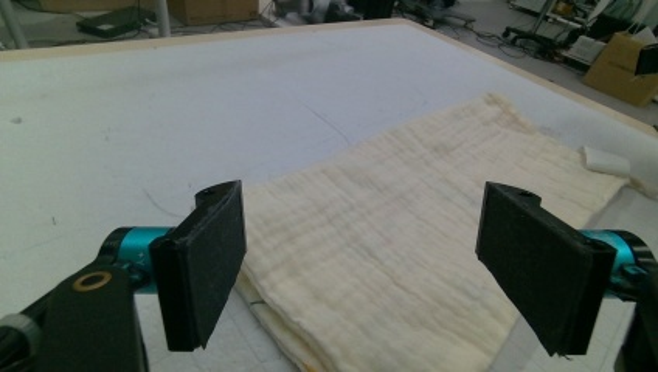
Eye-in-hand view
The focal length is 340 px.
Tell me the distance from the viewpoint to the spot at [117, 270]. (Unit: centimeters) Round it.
Depth: 7cm.

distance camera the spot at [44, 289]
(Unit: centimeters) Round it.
Somewhere near 14cm.

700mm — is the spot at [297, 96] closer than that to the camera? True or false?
True

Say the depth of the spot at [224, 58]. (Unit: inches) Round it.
13in, roughly.

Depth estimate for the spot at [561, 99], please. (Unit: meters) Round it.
Close to 0.41m.

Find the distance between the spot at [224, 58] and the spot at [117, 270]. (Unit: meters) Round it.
Just about 0.32m.

